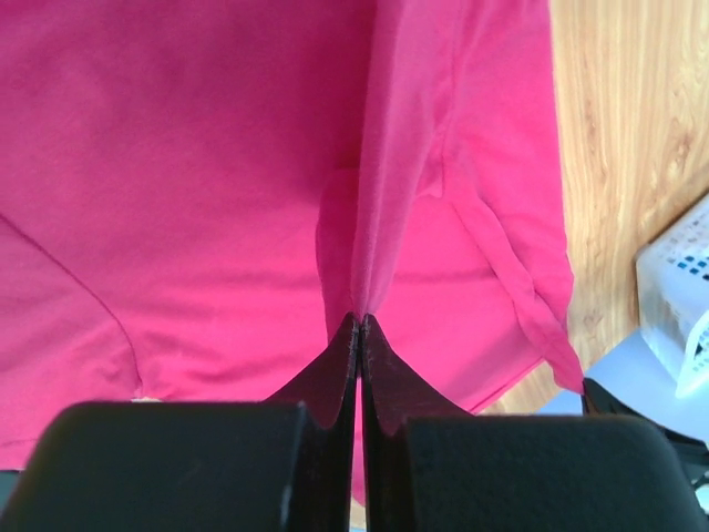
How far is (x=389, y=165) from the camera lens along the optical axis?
211 millimetres

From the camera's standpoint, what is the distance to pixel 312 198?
0.794 feet

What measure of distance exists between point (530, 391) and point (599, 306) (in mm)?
156

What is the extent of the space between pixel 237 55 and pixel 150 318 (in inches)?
5.65

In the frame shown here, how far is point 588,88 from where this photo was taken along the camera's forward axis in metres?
0.302

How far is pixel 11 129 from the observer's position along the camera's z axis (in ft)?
0.516

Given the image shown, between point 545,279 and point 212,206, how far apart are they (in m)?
0.322

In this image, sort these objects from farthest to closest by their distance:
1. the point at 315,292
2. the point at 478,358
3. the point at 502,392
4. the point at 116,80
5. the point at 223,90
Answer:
the point at 502,392, the point at 478,358, the point at 315,292, the point at 223,90, the point at 116,80

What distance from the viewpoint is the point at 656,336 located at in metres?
0.593

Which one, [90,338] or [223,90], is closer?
[223,90]

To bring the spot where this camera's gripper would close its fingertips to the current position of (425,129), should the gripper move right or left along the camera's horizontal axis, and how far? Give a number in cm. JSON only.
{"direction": "right", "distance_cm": 3.5}

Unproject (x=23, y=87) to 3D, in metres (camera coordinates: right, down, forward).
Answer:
(-0.120, -0.065, 0.152)

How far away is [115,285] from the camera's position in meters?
0.214

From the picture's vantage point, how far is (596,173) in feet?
1.210

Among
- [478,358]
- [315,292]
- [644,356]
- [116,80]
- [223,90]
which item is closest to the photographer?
[116,80]

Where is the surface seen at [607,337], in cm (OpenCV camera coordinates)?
(36.5, 10.2, 63.7)

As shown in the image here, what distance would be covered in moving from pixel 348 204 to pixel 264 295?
0.078 m

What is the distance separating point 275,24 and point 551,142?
0.691ft

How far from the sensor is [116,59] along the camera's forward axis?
16.1 cm

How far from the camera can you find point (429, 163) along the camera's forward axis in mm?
264

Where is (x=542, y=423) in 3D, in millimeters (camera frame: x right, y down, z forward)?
(14, 12, 33)

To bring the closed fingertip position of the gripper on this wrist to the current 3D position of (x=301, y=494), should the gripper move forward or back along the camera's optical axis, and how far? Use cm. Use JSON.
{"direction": "back", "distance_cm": 11.0}

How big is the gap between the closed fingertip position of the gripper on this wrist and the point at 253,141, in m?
0.112

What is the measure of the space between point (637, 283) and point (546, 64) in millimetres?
418

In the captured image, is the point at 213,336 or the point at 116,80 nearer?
the point at 116,80

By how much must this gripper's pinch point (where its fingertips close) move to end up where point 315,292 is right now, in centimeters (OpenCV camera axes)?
(-3.0, -0.5, 13.7)

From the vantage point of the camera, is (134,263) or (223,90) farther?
(134,263)
